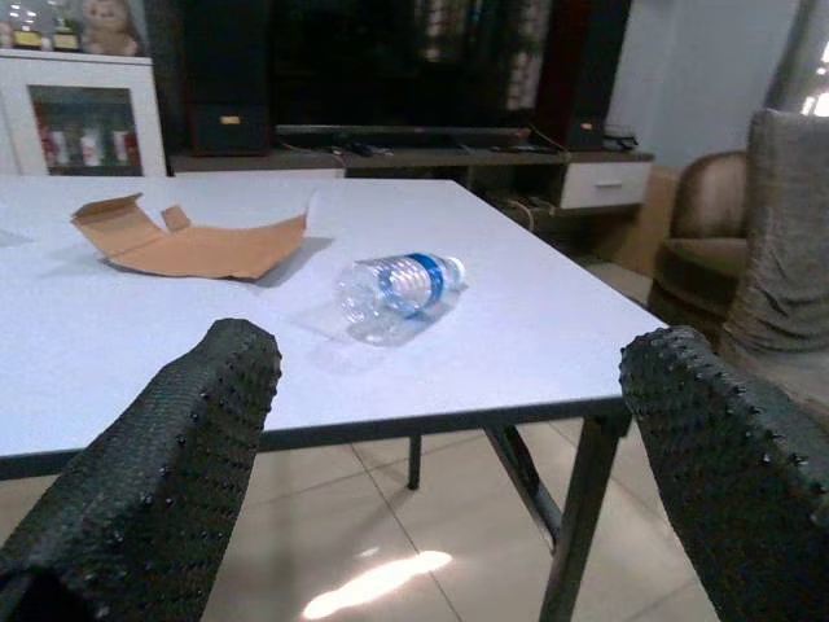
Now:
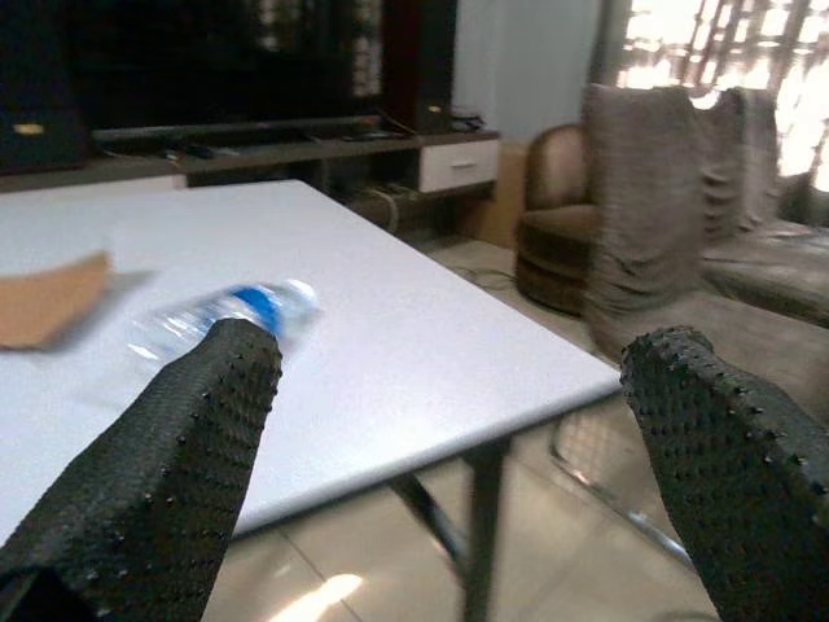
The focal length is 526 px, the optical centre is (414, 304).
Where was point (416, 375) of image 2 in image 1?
[545, 349]
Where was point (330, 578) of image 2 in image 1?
[423, 551]
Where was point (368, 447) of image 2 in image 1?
[499, 395]
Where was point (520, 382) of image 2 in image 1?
hidden
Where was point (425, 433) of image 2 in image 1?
[549, 394]
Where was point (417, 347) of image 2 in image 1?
[549, 328]
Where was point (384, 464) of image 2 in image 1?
[511, 409]
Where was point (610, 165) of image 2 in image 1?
[772, 194]
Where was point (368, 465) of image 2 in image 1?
[498, 407]
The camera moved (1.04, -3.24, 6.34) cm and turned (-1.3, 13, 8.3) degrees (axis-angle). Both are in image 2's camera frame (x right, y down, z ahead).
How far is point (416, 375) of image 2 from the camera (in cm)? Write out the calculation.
Same point in image 1: (545, 349)
Lens distortion: small
Without the rotation = (545, 349) rotated by (1.3, -13, -8.3) degrees = (427, 326)
Shift in y = 326 - 375 = -49 px
Pixels from centre = 326 - 304 = 22 px
Depth = (focal length * move down - pixels from centre * move ahead) / shift = (526 * (-3.24) - 22 * 6.34) / (-49) = (-1704.24 - 139.48) / (-49) = -1843.72 / (-49) = 37.6 cm
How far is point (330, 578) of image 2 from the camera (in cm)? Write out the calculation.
Same point in image 1: (423, 551)
Lens distortion: small
Without the rotation = (423, 551) rotated by (1.3, -13, -8.3) degrees = (338, 545)
Shift in y = 545 - 578 = -33 px
Pixels from centre = 545 - 304 = 241 px
Depth = (focal length * move down - pixels from centre * move ahead) / shift = (526 * (-3.24) - 241 * 6.34) / (-33) = (-1704.24 - 1527.94) / (-33) = -3232.18 / (-33) = 97.9 cm
